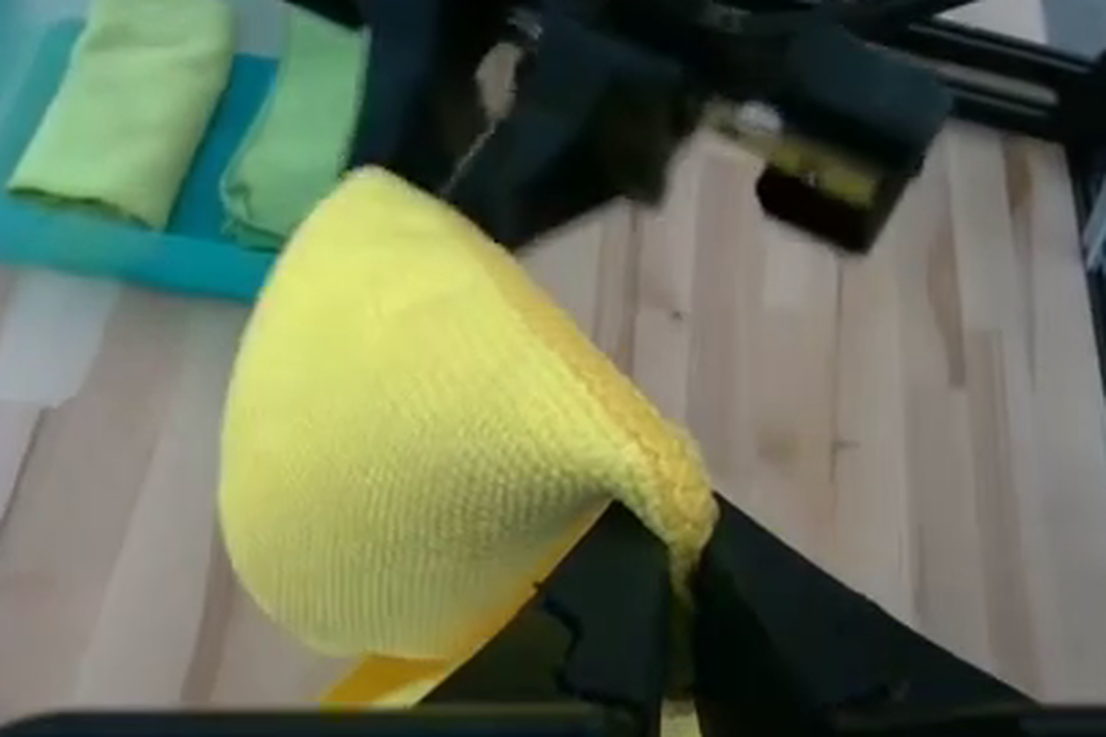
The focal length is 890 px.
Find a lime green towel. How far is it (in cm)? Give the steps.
Position in the image: (110, 148)
Edge pixels: (67, 73), (203, 131)
Span in pixels = sqrt((203 - 67)^2 + (131 - 73)^2) = 148 px
Real span ≈ 7.8 cm
Depth = focal length * real span / span in pixels = 890 * 7.8 / 148 = 46.9 cm
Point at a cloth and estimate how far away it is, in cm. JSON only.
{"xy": [438, 429], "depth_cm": 11.6}
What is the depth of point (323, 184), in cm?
46.0
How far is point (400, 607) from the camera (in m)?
0.133
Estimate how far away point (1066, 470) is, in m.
0.530
